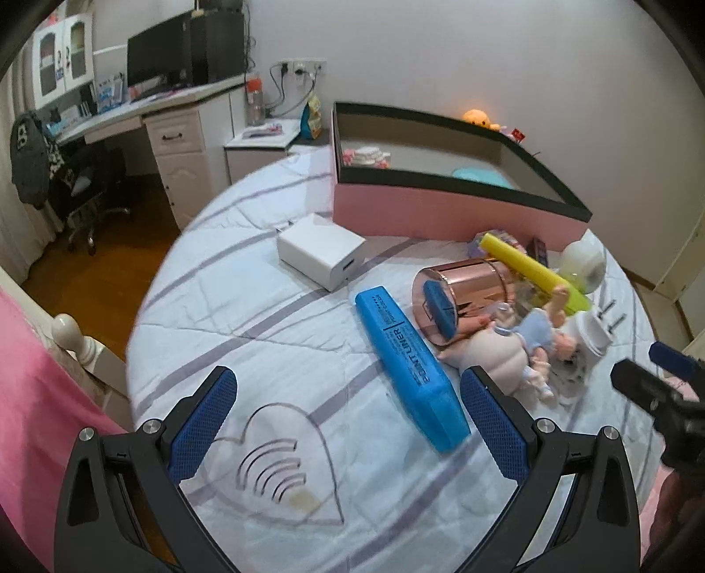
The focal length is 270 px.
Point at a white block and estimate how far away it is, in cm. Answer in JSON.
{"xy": [321, 249], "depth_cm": 17.2}
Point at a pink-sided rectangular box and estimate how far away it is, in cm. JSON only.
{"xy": [456, 180], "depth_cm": 18.0}
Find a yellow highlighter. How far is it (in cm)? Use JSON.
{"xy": [515, 259], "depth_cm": 16.4}
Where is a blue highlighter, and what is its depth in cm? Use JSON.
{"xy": [422, 385], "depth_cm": 12.5}
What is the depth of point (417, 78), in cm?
98.3
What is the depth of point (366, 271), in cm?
19.0
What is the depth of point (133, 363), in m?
0.128
